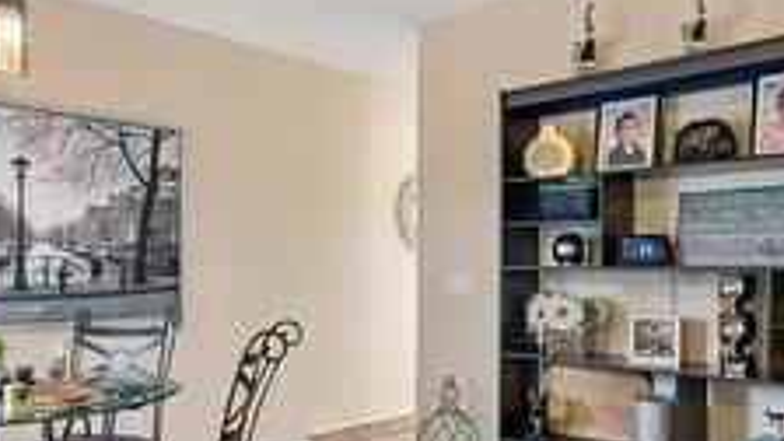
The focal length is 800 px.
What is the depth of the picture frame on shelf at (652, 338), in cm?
311.7
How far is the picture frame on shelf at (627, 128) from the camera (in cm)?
313.3
